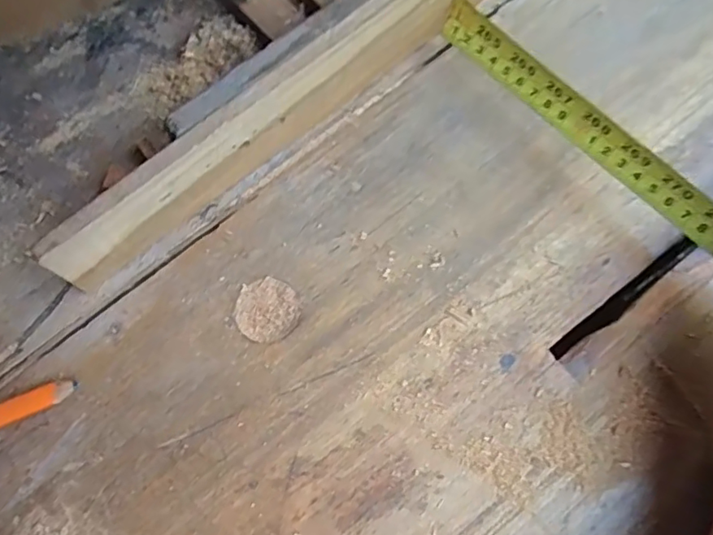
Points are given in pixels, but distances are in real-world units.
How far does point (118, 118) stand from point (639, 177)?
11.25 inches

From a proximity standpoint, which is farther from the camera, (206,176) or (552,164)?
(552,164)

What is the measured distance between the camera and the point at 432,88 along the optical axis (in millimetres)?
323

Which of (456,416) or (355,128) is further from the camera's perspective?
(355,128)

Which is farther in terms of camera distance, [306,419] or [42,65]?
[42,65]

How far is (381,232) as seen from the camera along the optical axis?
297 millimetres

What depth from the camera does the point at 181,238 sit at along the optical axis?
29.8 cm

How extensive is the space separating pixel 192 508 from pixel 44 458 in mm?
80

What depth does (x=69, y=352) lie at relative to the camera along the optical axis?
27.9 centimetres

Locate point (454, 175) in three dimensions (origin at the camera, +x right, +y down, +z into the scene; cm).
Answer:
(5.4, -5.0, 30.6)

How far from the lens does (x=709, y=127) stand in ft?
1.041

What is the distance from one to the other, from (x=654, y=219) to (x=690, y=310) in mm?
51

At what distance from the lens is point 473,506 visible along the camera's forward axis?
259mm

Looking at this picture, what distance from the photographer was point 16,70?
323 millimetres

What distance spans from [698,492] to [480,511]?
4.01 inches

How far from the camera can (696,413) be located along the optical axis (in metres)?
0.269

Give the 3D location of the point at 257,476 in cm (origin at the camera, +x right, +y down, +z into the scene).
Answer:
(-4.9, 10.3, 26.2)

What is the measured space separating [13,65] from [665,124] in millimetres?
378

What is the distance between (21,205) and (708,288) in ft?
1.225

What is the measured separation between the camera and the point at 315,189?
0.305 meters

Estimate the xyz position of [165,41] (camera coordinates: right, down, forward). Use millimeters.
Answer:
(-115, -134, 331)
